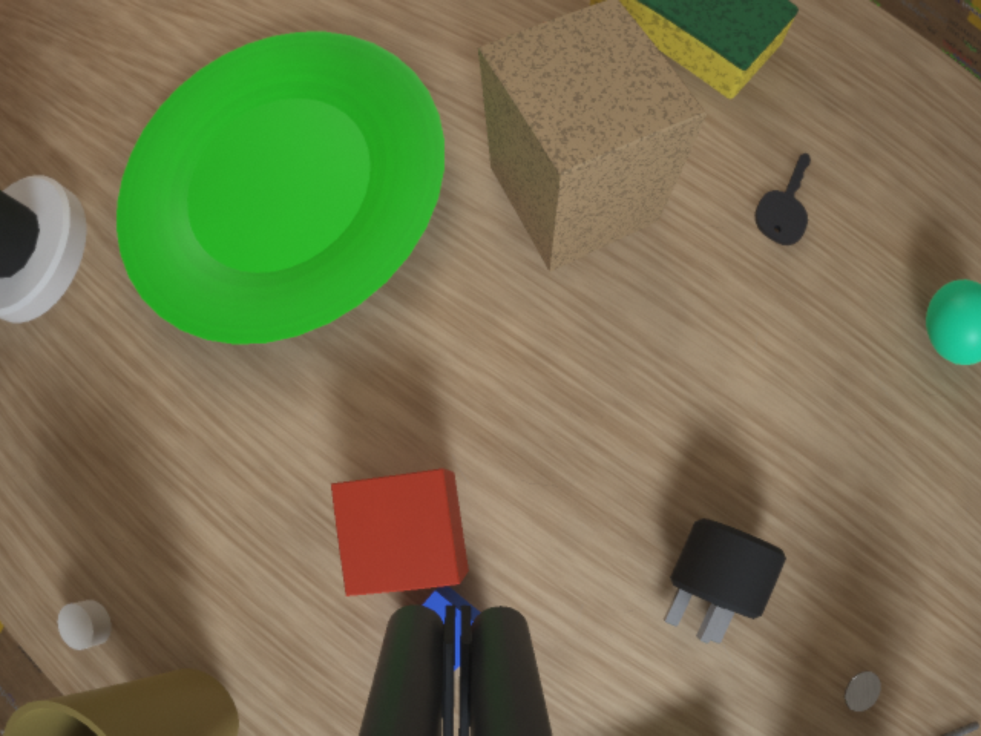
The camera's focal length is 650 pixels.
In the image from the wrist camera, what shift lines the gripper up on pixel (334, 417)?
0.059m to the left; 0.025m up

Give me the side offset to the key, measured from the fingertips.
0.164m to the right

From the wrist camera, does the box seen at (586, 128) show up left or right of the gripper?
right

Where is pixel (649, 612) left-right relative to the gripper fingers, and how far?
0.084m to the right

